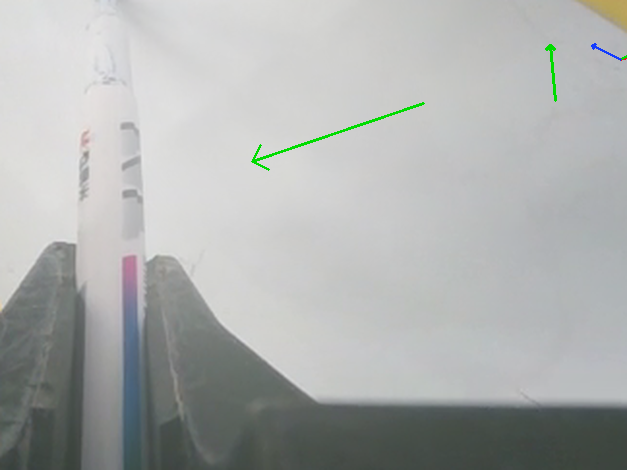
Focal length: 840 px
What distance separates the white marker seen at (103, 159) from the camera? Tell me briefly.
Around 12.8 cm.
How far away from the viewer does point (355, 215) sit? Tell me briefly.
Maybe 19.4 cm.
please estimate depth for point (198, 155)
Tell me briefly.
Around 19.7 cm.
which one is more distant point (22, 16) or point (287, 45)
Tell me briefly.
point (22, 16)
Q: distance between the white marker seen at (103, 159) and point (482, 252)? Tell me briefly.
I'd say 9.0 cm.
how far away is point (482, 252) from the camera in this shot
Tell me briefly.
Its depth is about 18.6 cm.
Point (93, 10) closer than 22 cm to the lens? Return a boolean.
True
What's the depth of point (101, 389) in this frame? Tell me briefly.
That's 10.2 cm.
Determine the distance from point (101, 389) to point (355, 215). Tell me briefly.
It's about 10.1 cm.
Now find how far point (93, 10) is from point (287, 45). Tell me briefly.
That's roughly 3.9 cm.
